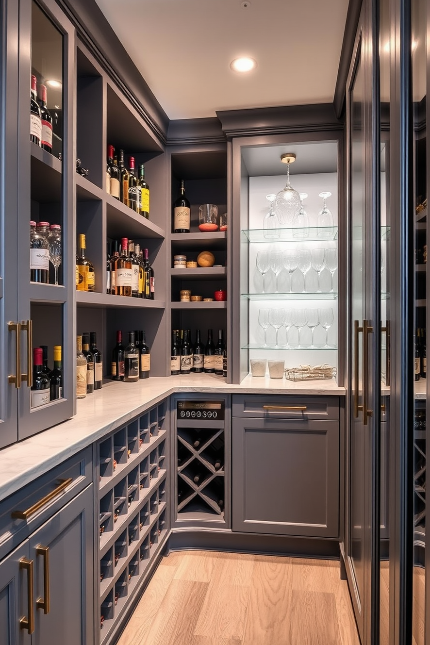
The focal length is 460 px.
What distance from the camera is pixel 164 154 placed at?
9.50 ft

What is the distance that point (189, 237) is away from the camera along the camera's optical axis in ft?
9.54

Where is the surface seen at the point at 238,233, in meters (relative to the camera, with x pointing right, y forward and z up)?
(0.14, 2.71, 0.52)

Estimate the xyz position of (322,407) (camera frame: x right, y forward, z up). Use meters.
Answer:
(0.60, 2.54, -0.47)

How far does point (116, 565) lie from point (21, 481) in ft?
3.12

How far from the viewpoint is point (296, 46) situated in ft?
6.71

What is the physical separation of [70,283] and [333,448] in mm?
1685

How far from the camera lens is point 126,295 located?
2441 millimetres

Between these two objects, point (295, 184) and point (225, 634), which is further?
point (295, 184)

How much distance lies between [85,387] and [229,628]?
1235mm

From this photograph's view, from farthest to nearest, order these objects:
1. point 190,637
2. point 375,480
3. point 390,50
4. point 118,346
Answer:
point 118,346
point 190,637
point 375,480
point 390,50

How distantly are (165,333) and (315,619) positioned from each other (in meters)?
1.71

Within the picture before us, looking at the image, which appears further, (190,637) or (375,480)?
(190,637)

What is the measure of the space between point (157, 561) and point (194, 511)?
377mm

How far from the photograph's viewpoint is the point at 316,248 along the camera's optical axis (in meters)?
2.82

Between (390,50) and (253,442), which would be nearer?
(390,50)

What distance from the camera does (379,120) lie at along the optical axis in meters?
1.39

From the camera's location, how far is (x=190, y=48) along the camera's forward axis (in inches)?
81.5

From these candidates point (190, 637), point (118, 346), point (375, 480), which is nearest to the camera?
point (375, 480)

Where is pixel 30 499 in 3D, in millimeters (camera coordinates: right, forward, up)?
(-490, 1224, -469)

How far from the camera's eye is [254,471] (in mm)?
2611

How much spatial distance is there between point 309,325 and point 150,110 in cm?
153

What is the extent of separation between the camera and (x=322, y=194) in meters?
3.00
